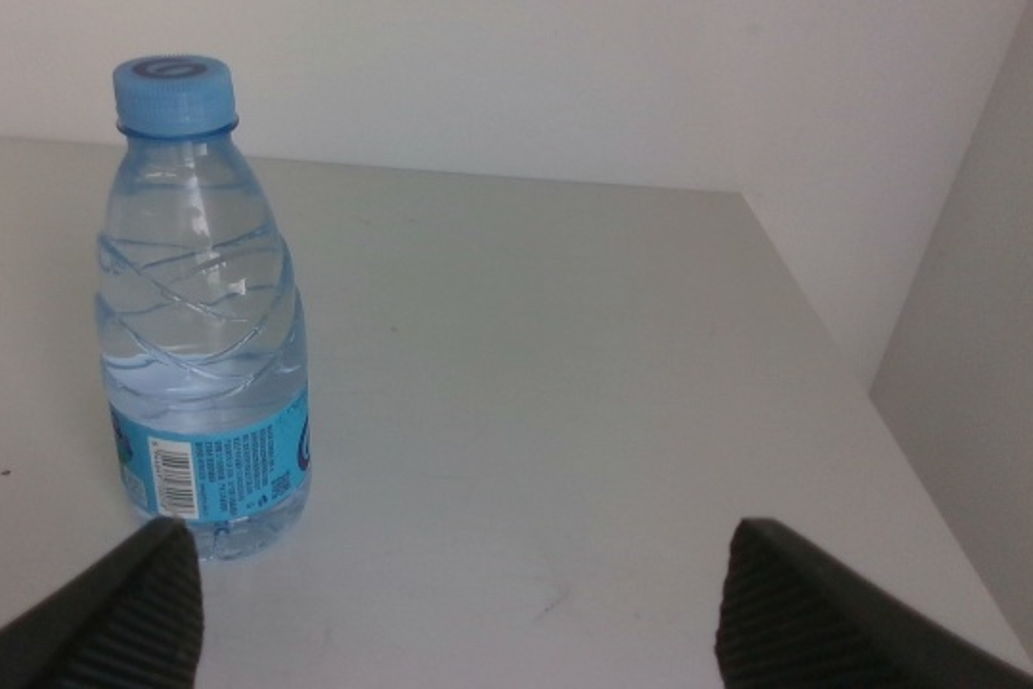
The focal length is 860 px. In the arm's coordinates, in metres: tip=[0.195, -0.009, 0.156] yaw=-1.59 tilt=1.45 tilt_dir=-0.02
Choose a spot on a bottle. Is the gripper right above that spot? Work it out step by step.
Bottle: at (197, 305)
Spot straight below the gripper: below the picture
Gap right in the picture: about -0.070 m
Gap up in the picture: about 0.136 m
Picture right, in the arm's axes = (cos(yaw), sin(yaw)) = (cos(-1.59), sin(-1.59)) = (-0.019, -1.000)
Picture up, in the arm's axes = (-sin(yaw), cos(yaw)) = (1.000, -0.019)
Move = gap right * picture right + gap up * picture up = -0.070 * (-0.019, -1.000) + 0.136 * (1.000, -0.019) = (0.137, 0.067) m
Goal = tip + move = (0.195, -0.009) + (0.137, 0.067) = (0.332, 0.058) m
Length of the move = sqrt(0.137^2 + 0.067^2) = 0.153 m
Lined up (within 0.02 m)? 0.153 >= 0.02, so no
